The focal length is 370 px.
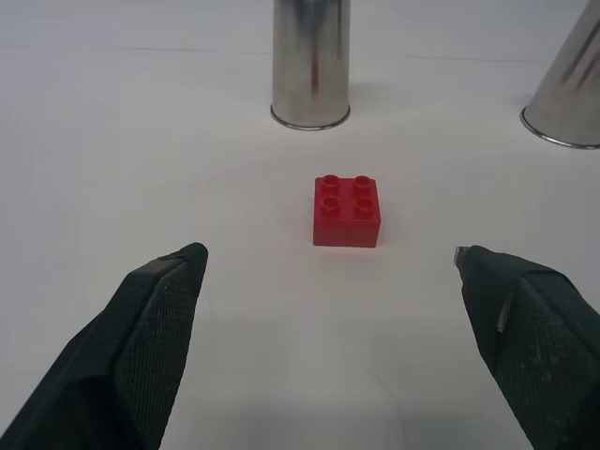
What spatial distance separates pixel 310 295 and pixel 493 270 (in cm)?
8.8

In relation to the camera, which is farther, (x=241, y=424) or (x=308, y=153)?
(x=308, y=153)

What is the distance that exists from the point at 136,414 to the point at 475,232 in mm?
168

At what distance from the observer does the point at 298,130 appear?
246 millimetres

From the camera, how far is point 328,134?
242 mm

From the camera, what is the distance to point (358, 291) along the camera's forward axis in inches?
6.27

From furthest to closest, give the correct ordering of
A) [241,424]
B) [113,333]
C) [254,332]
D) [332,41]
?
[332,41] > [254,332] > [241,424] > [113,333]

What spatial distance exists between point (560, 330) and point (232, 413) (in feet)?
0.277

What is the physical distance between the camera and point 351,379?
0.128 m

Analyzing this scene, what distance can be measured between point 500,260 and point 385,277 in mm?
83

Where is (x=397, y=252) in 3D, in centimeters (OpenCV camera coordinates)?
(4.6, 1.2, 17.4)

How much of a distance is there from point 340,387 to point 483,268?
6.8 cm

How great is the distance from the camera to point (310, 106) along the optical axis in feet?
0.761

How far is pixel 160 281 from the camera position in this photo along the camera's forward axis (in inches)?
2.89

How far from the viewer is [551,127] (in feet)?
0.789

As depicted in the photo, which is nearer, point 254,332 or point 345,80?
point 254,332

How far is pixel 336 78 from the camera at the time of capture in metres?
0.222

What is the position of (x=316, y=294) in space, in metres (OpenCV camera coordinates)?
(0.007, 0.029, 0.158)

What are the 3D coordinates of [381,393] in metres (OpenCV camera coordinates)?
(0.027, 0.056, 0.124)

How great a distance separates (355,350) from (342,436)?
30 mm

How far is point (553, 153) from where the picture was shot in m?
0.233

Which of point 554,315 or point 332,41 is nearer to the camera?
point 554,315

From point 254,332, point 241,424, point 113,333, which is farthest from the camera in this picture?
point 254,332
